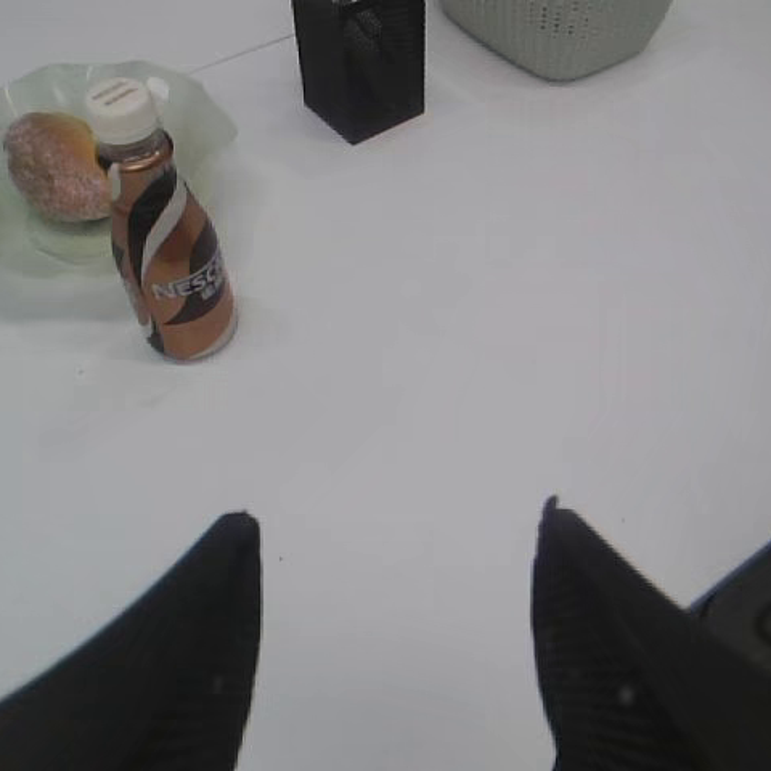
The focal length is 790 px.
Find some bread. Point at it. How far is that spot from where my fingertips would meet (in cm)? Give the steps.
Where the fingertips would meet: at (398, 567), depth ≈ 12.0 cm
Bread: at (52, 148), depth ≈ 52.0 cm
Forward = object depth - fingertip depth = 52.0 - 12.0 = 40.0 cm
Right of the fingertips ≈ -21.9 cm
Down from the fingertips ≈ -17.0 cm
Total distance = √(forward² + right² + down²) = √(40.0² + (-21.9)² + (-17.0)²) = 48.7 cm
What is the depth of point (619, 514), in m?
0.406
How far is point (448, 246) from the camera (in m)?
0.535
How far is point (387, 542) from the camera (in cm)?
40.1
